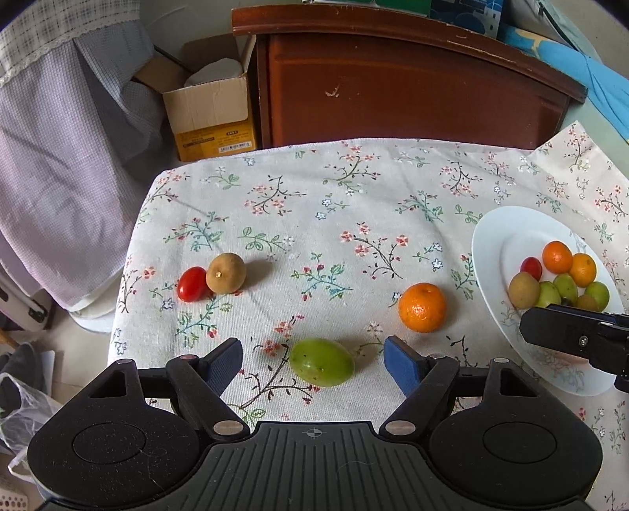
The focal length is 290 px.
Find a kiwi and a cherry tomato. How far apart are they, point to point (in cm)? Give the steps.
Kiwi: at (226, 274), depth ≈ 18.5 cm
Cherry tomato: at (193, 288), depth ≈ 18.6 cm
Offset across the image ≈ 2.6 cm
Depth offset = 18.6 - 18.5 = 0.1 cm
Total distance = sqrt(offset across the image^2 + depth offset^2) = sqrt(2.6^2 + 0.1^2) = 2.6 cm
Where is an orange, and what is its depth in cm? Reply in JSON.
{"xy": [422, 307], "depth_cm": 16.9}
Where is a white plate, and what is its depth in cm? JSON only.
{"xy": [512, 233], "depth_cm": 23.7}
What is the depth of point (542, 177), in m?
0.314
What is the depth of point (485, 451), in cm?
4.5
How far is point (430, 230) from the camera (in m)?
0.239
